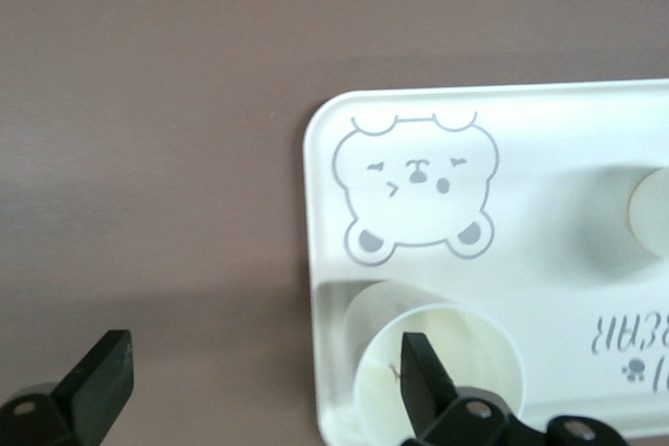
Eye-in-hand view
Query: If a grasp were aimed at the exact centre of this view, on which side of the gripper would the cup at x=649, y=202 be, left or right?
Result: right
Query: If this photo were flipped vertically, which side would the tray at x=520, y=237 be on, left or right?
Result: right
Query: If a tool sits on the left side of the cup at x=649, y=202 in the camera's view and pushes it sideways, will the cup at x=649, y=202 move away from the gripper?
Result: yes
